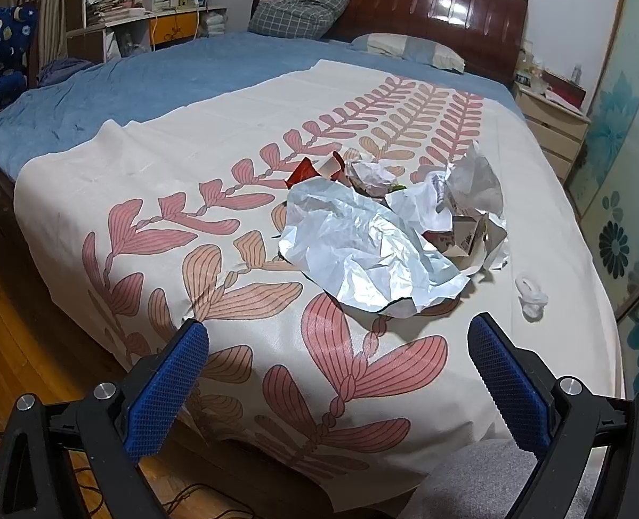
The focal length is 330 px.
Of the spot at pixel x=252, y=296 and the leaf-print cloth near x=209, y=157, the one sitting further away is the leaf-print cloth near x=209, y=157.
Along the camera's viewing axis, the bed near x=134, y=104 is sixty-seven centimetres out.
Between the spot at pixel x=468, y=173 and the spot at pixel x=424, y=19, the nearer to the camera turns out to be the spot at pixel x=468, y=173.
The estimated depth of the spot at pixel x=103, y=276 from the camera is twenty-seven centimetres.
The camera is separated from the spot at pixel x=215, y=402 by twenty-seven centimetres.
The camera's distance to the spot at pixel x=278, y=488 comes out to fifty-six centimetres.
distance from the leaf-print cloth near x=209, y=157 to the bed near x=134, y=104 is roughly forty-two centimetres
